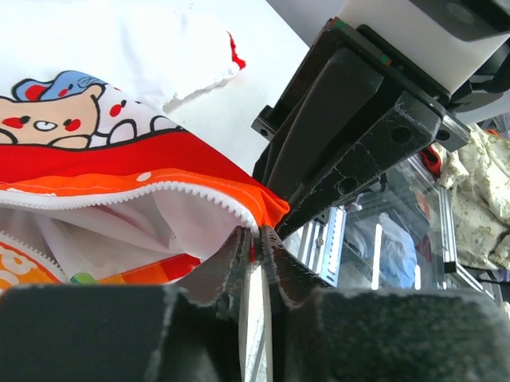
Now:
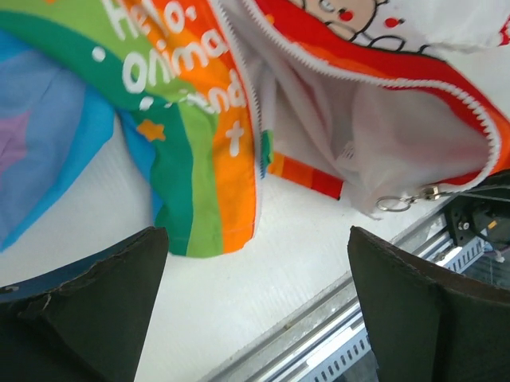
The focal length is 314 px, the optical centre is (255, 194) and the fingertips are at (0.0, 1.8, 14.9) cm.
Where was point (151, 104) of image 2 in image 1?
out of view
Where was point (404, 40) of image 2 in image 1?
[134, 122]
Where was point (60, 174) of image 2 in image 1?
out of view
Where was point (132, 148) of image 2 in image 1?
out of view
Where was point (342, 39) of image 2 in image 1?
[76, 150]
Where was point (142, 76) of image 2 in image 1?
out of view
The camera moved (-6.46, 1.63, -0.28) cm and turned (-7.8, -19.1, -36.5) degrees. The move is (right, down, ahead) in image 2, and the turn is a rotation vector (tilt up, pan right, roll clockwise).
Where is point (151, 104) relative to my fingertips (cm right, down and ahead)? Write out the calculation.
Match in image 1: out of view, so can't triangulate
Estimated depth ≈ 22.8 cm
Right of the camera = (x - centre x) · depth / focal length = (151 - 255) · 22.8 / 314 = -7.6 cm
Down from the camera = (y - centre y) · depth / focal length = (104 - 194) · 22.8 / 314 = -6.5 cm
Offset = (right, down, depth) - fingertips = (-7.6, -6.5, 22.8) - (0.0, 1.8, 14.9) = (-7.6, -8.3, 7.9) cm
Between the fingers? no
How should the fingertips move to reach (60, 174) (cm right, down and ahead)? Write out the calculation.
Match in image 1: out of view, so can't triangulate
Estimated depth ≈ 23.3 cm
Right of the camera ≈ -14.7 cm
Down from the camera ≈ -1.5 cm
Offset = (right, down, depth) - fingertips = (-14.7, -1.5, 23.3) - (0.0, 1.8, 14.9) = (-14.7, -3.3, 8.4) cm
Between the fingers? no
